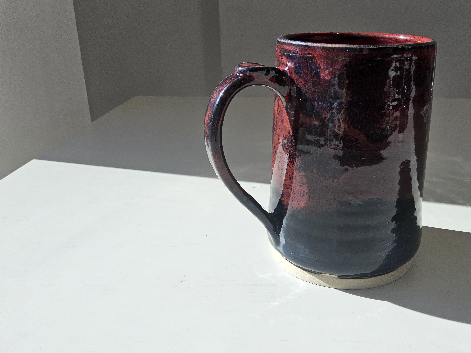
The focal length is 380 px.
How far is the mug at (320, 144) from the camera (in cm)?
20.7
